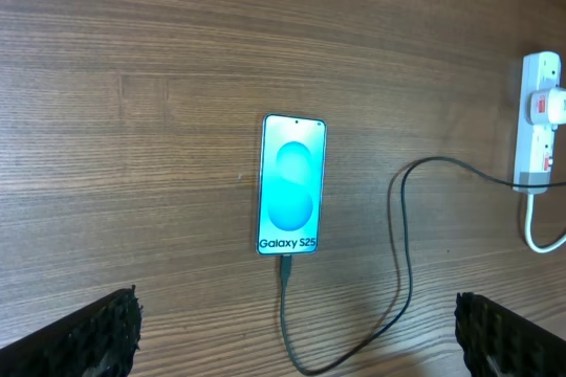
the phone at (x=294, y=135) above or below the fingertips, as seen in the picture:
Above.
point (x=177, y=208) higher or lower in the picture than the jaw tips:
Higher.
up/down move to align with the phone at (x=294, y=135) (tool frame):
Down: 1.3 inches.
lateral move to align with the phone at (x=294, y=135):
Left: 0.4 inches.
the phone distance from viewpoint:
14.0 inches.
